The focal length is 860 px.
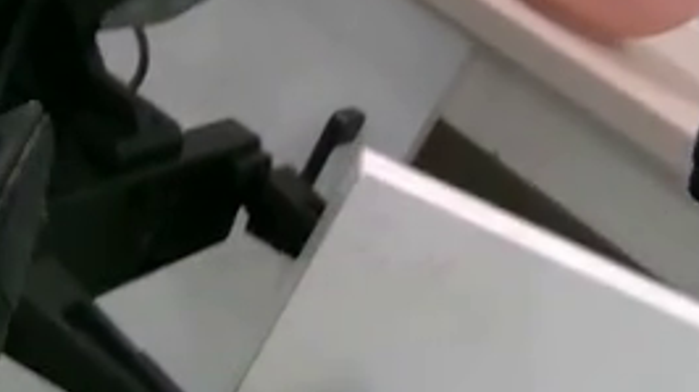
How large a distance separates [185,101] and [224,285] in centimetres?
12.7

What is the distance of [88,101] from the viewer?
0.283 metres

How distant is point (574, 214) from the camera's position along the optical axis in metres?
0.435

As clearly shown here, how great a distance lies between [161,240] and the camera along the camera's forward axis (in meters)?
0.304

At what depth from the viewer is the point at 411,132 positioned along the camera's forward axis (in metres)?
0.481

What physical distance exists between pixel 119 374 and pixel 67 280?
0.035 meters

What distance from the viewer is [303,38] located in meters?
0.513

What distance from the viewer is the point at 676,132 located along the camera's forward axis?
0.389m

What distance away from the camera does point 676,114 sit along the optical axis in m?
0.405

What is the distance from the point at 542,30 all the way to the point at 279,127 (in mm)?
179

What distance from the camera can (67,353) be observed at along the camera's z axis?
0.752 feet

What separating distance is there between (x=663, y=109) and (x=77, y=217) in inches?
10.72

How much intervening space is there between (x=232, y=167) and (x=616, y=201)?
0.660ft

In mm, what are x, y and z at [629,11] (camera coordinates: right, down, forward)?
(149, -98, 461)

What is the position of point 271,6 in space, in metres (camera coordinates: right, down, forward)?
(-0.048, -0.116, 0.522)

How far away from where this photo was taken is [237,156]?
317mm

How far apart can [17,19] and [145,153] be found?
0.060m

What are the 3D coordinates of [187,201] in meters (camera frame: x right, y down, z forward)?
(-0.058, 0.002, 0.305)
